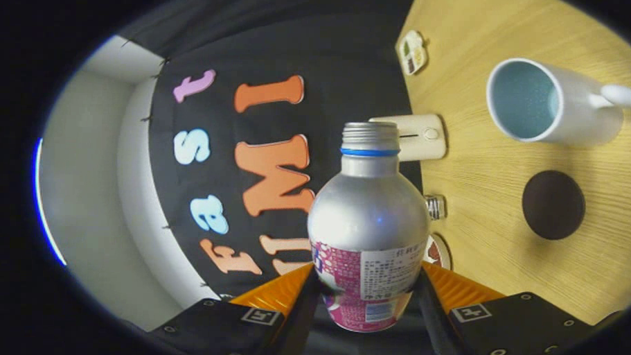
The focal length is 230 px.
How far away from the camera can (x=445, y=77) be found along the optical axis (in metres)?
0.314

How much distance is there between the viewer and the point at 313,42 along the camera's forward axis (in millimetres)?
698

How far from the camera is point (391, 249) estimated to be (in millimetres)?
91

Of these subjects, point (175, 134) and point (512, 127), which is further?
point (175, 134)

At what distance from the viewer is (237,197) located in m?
0.890

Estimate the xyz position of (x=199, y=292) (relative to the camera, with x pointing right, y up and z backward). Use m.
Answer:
(-0.807, -0.826, -1.155)

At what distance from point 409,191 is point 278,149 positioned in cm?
75.2

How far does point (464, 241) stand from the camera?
1.148 ft

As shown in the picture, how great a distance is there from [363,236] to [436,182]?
498mm

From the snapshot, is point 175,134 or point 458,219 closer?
point 458,219

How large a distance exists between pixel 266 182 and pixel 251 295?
76.9 cm

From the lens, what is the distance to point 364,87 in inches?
28.17

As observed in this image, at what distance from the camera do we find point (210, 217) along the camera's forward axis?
937 mm

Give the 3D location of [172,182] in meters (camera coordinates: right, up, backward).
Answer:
(-0.711, -0.020, -0.953)

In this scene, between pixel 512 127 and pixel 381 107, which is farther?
pixel 381 107

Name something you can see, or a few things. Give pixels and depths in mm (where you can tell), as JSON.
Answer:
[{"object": "round dark brown coaster", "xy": [553, 204], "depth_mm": 115}, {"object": "light wooden worktop", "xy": [602, 273]}]

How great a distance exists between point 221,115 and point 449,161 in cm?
82.5

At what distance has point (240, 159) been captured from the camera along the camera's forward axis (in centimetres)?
85.5
